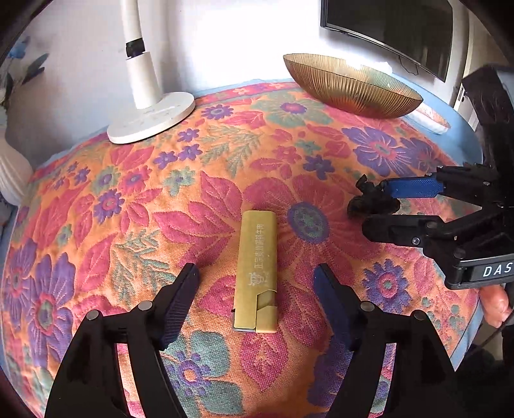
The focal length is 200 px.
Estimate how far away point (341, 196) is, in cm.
15.7
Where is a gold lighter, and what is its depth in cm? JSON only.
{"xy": [254, 311], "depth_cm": 9.5}
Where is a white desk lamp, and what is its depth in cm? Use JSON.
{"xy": [157, 111], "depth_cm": 25.2}
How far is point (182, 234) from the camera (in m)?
0.14
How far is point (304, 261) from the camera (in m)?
0.12
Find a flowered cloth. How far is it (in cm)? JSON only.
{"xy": [109, 221], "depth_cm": 14.4}
